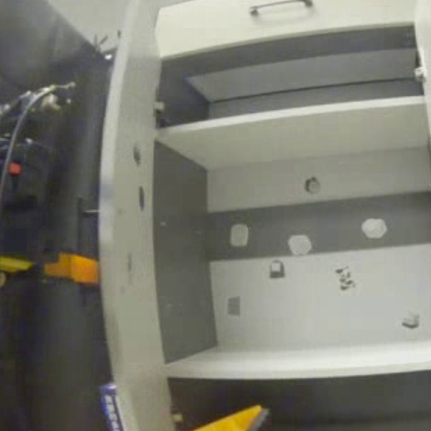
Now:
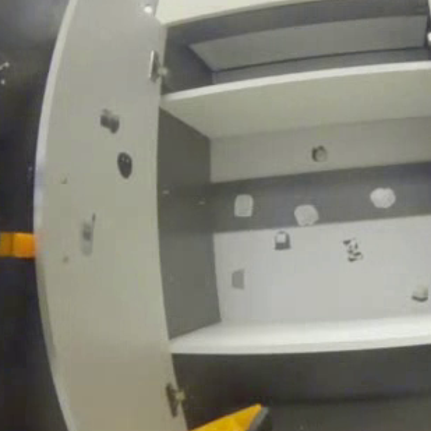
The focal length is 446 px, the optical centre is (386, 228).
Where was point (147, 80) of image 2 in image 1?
[150, 112]
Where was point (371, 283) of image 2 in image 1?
[363, 310]
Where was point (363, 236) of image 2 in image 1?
[355, 265]
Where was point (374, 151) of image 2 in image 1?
[365, 182]
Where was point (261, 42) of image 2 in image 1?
[255, 75]
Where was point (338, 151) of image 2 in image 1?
[330, 182]
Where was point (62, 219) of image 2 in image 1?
moved
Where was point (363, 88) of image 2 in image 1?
[352, 122]
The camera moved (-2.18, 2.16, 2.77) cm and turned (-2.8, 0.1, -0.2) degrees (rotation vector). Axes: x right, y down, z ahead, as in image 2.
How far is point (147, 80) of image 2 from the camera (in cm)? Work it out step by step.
Match in image 1: (150, 112)
Lens distortion: too large to triangulate
Estimated depth: about 63.2 cm
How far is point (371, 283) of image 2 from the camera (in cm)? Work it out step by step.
Match in image 1: (363, 310)
Lens distortion: too large to triangulate
Estimated depth: about 91.9 cm
